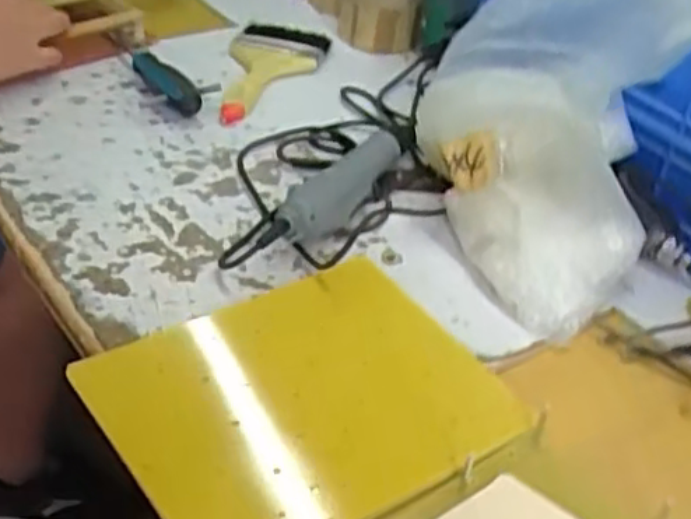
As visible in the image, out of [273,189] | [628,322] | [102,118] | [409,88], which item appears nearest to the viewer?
[628,322]

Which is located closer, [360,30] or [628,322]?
[628,322]

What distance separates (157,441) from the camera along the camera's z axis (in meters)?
0.517

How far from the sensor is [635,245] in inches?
26.61

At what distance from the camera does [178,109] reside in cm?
83.5

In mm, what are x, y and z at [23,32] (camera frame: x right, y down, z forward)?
(-322, -224, 888)

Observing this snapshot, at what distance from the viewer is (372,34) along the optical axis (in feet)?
3.356

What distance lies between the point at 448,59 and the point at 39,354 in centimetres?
61.3

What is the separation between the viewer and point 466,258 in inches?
27.22

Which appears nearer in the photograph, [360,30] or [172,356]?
[172,356]

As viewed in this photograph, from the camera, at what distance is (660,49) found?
67.6 cm

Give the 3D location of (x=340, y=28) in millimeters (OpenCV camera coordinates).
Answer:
(-6, -275, 1073)

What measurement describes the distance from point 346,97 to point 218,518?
54.0 cm

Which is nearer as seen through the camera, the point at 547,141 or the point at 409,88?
the point at 547,141

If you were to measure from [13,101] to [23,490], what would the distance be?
609 millimetres

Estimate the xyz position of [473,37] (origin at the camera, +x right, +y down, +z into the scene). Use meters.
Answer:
(0.107, -0.186, 0.753)

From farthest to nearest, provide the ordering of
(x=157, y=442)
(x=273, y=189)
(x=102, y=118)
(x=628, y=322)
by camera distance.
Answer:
(x=102, y=118) > (x=273, y=189) > (x=628, y=322) > (x=157, y=442)

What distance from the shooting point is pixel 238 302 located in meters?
0.628

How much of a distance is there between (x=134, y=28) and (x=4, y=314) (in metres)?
0.357

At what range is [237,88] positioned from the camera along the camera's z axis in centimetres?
90.3

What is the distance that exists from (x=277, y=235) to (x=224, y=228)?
0.062 meters

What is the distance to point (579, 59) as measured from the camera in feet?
2.328

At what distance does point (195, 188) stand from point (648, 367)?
1.294ft
